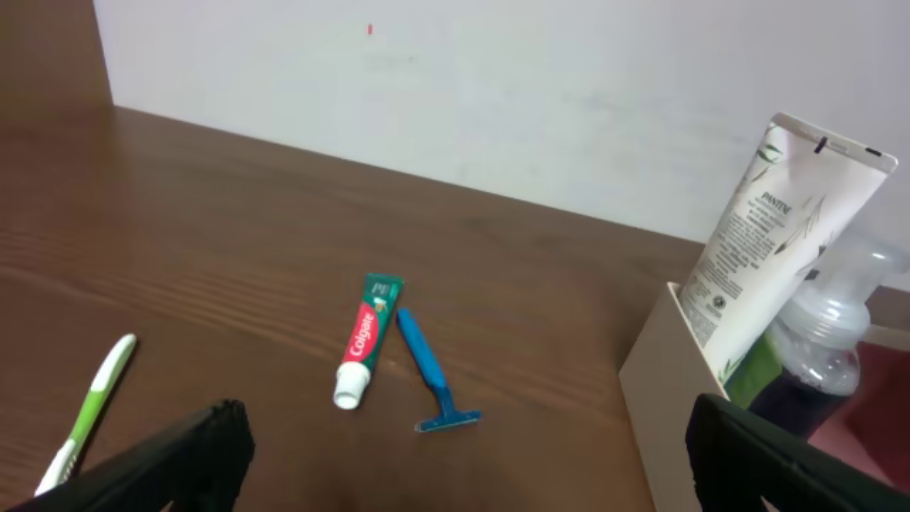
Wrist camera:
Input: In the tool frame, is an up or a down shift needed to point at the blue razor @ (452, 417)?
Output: down
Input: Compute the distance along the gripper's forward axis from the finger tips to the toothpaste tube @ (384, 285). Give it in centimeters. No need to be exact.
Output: 27
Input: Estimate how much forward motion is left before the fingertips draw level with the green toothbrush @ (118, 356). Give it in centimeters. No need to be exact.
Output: 15
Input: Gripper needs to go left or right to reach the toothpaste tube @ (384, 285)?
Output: left
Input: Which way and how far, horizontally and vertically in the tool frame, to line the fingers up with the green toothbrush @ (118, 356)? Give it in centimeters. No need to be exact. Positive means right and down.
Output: [-21, +11]
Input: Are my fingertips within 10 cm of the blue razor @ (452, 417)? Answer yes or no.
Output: no
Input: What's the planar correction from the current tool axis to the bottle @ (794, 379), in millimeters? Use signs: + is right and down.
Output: [+187, +101]
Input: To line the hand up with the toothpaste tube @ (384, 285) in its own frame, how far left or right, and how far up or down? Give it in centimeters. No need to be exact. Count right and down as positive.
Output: [-6, +12]
